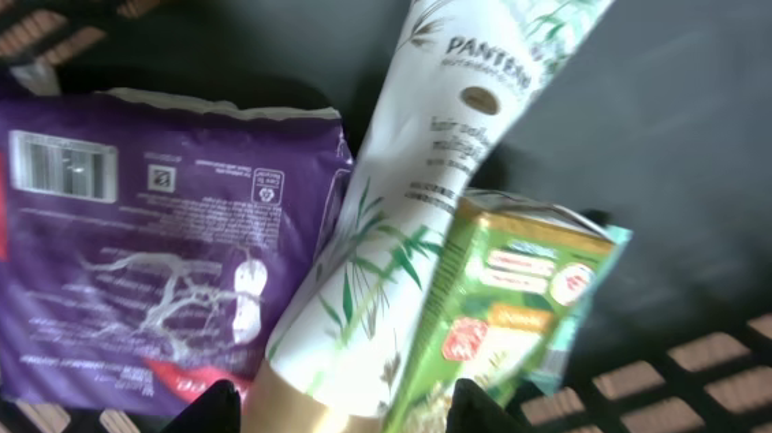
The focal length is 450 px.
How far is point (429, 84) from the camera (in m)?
0.132
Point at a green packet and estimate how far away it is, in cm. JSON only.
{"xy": [515, 312], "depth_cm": 14.9}
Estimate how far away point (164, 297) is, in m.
0.157
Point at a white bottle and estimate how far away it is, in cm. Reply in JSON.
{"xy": [406, 232], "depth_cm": 12.6}
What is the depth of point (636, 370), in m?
0.206
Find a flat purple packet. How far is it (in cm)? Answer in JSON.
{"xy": [157, 246], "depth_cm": 15.2}
